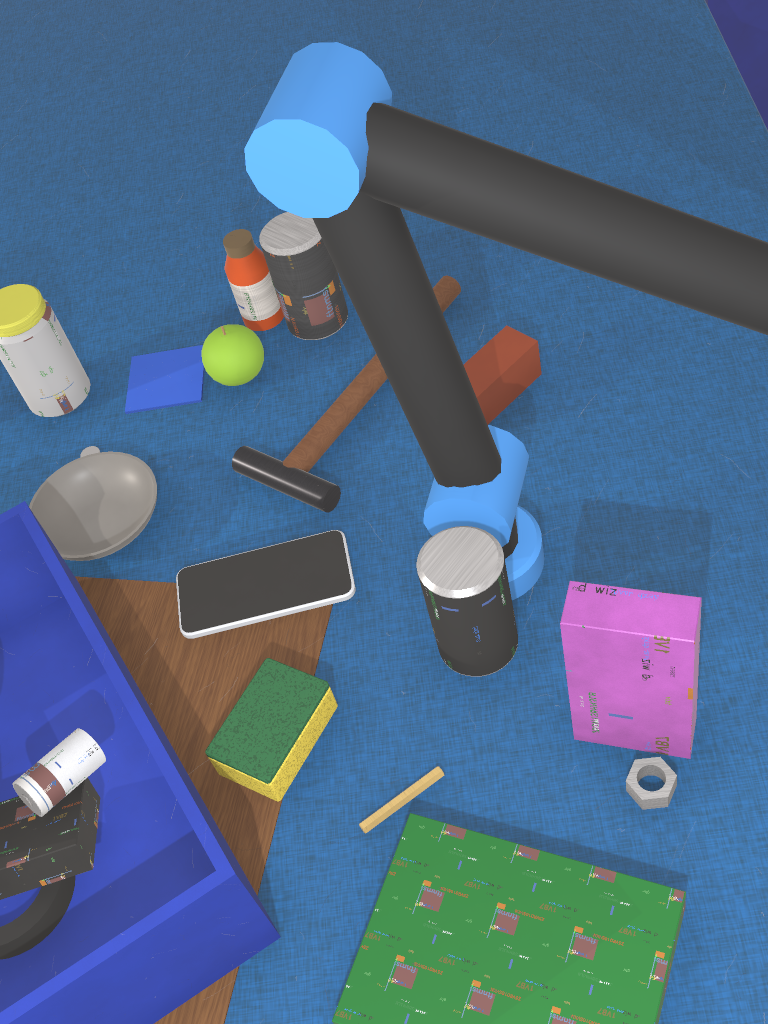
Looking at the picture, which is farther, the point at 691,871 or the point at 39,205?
the point at 39,205

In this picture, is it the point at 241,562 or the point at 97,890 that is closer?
the point at 97,890

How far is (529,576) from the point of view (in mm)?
1003

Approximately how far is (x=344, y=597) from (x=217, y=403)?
29.6 centimetres

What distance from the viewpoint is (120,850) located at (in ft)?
3.06

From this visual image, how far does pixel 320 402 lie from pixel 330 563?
0.21 meters

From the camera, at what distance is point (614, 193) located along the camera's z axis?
0.74 metres

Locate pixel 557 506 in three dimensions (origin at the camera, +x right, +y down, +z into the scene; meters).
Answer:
(0.154, -0.005, 1.069)

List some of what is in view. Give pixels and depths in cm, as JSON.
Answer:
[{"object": "bowl", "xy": [96, 504], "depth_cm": 116.5}, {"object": "hammer", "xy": [324, 433], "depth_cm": 114.3}]

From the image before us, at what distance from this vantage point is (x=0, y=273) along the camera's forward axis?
4.691 ft

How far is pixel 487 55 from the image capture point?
1.53 metres

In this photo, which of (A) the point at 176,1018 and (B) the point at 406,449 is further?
(B) the point at 406,449

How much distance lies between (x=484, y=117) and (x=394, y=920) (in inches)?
38.57

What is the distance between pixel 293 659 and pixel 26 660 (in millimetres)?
243

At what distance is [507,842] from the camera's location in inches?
33.63

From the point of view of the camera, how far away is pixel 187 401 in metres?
1.23

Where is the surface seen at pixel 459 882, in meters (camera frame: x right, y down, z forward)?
(0.053, 0.258, 0.843)

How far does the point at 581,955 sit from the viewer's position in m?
0.80
